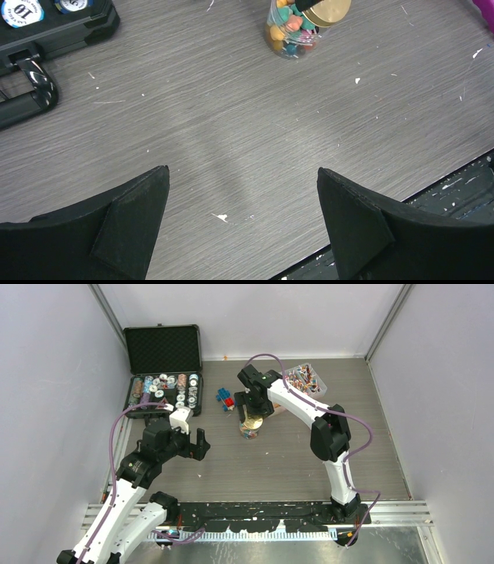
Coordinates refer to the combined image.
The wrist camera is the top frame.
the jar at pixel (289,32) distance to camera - 32.0 cm
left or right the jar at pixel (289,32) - Right
